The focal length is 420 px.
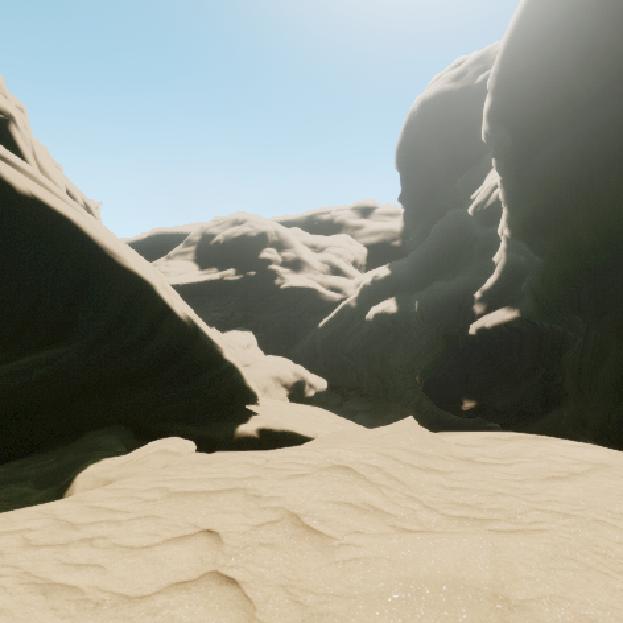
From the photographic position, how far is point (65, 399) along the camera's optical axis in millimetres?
11749

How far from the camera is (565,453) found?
4207mm

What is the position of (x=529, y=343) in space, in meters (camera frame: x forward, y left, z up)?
(29.87, -15.21, -2.07)

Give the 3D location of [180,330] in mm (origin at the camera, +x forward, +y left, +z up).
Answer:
(11432, 3524, -448)

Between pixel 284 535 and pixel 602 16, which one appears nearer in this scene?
pixel 284 535

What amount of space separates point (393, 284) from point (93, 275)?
171ft

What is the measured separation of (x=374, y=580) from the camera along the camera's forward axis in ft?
7.20

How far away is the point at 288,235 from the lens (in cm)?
6937

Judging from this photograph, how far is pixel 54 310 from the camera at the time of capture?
9146mm

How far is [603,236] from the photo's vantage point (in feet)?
69.6

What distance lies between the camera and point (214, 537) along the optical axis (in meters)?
2.47

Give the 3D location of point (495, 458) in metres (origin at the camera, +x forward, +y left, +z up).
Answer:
(4.12, -1.72, -1.34)

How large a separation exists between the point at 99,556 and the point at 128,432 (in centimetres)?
1074

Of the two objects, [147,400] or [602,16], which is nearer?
[147,400]

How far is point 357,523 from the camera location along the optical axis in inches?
108

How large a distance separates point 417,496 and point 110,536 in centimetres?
201

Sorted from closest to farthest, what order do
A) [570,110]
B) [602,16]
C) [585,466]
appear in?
[585,466] < [602,16] < [570,110]

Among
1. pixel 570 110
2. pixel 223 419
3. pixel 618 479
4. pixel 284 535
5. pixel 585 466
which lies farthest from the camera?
pixel 570 110

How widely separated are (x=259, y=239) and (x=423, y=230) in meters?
28.9

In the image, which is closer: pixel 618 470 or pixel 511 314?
pixel 618 470

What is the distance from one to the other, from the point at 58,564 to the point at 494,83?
32.0 m

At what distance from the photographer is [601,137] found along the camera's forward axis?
66.5ft

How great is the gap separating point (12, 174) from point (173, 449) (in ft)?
20.2
